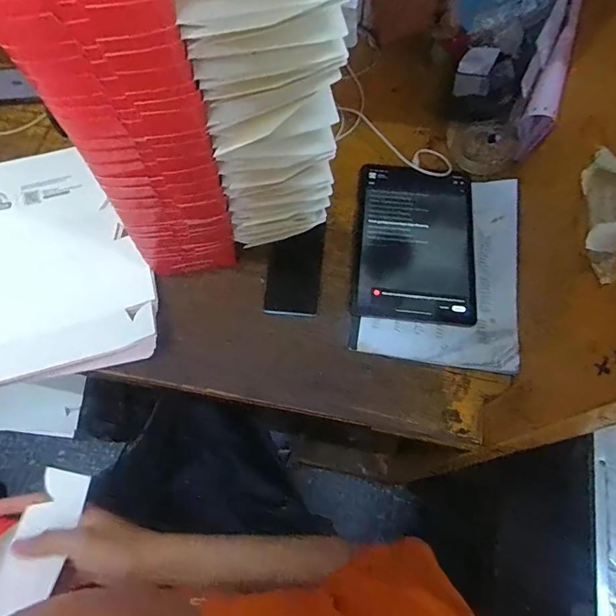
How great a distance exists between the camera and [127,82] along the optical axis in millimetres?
339

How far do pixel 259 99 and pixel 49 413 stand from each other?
1097 millimetres

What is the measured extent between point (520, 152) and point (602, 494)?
0.466 metres

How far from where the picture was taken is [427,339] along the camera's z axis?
56.6cm

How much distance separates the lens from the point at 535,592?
524 millimetres

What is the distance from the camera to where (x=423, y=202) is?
0.651 metres

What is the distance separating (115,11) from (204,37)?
0.205 ft

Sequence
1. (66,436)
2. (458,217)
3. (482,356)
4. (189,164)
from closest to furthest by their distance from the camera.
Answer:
(189,164)
(482,356)
(458,217)
(66,436)

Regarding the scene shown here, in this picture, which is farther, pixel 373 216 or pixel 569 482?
pixel 373 216

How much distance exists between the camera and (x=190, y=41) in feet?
1.066

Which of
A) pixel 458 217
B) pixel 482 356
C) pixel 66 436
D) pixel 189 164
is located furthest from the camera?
pixel 66 436

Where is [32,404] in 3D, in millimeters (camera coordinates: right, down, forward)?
(-716, 250, 1173)

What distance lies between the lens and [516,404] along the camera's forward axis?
19.49 inches

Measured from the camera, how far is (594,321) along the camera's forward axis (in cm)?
36.3

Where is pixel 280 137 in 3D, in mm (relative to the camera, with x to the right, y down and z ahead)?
(-27, -164, 433)

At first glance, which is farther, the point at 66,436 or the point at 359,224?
the point at 66,436

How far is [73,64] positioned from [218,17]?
10.5cm

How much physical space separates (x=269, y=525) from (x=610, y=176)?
0.589 m

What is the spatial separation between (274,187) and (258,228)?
7.6cm

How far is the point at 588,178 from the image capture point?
46.5cm

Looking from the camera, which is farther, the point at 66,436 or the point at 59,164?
the point at 66,436

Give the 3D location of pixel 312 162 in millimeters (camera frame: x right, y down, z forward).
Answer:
(5, -153, 474)

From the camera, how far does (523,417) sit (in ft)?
1.599
